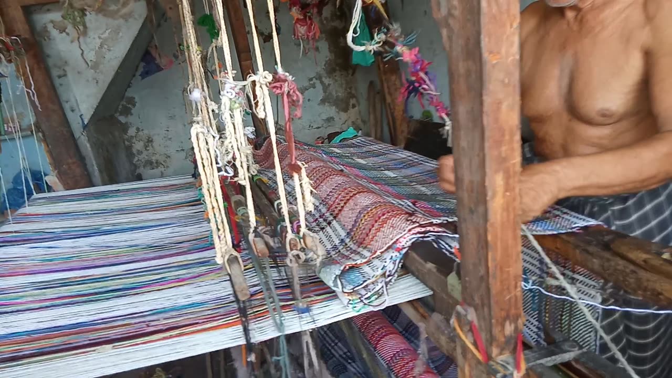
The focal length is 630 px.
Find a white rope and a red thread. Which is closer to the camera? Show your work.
White rope: pixel (578, 303), depth ≈ 130.2 cm
Red thread: pixel (287, 103), depth ≈ 155.9 cm
Comparison: 130.2 < 155.9
Closer to the camera: white rope
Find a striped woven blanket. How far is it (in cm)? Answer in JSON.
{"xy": [406, 215], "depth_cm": 168.1}
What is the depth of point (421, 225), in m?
1.610
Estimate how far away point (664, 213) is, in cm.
179.1
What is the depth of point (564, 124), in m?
1.895
